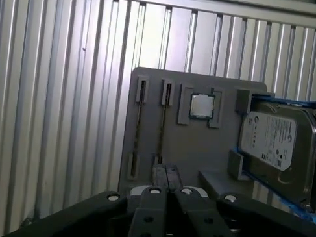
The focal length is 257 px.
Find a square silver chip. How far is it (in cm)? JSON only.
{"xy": [201, 105], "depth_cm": 36.8}
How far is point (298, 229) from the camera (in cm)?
8.2
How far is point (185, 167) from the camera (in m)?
0.38
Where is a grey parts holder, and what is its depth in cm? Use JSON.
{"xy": [188, 141], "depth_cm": 38.0}
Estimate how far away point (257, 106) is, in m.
0.34
